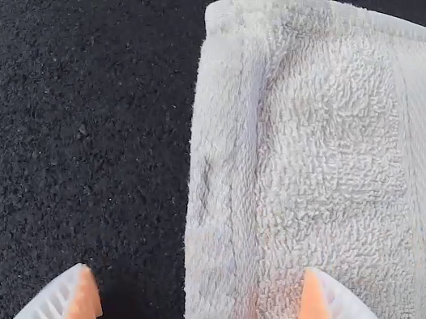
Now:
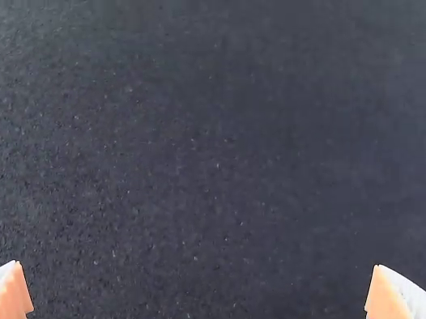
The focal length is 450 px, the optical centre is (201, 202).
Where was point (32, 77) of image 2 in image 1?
out of view
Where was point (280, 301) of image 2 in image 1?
out of view
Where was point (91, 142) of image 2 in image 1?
[15, 282]
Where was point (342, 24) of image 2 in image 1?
out of view
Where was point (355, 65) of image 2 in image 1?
out of view
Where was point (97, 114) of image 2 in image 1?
[19, 206]
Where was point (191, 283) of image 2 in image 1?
out of view
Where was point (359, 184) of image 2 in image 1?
out of view
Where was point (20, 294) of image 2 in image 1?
on the gripper
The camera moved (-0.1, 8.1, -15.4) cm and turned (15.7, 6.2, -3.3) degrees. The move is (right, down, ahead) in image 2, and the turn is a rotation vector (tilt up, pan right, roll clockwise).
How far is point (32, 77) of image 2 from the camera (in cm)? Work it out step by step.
In image 1: out of view, so can't triangulate
Depth by eye: about 26.9 cm
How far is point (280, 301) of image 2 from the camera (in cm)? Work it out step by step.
In image 1: out of view, so can't triangulate
Depth by eye: about 21.9 cm
